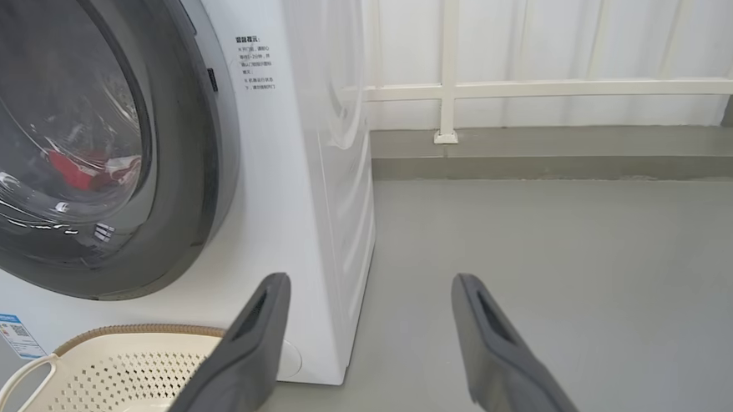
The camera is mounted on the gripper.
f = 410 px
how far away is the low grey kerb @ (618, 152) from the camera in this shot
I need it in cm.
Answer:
about 103.9 centimeters
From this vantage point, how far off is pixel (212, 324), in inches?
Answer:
about 21.1 inches
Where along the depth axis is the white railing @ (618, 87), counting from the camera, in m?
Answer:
about 1.059 meters
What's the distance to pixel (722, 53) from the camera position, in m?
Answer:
about 0.990 meters
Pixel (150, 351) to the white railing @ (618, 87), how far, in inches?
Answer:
about 46.5 inches
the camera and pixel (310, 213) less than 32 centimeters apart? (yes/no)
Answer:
no
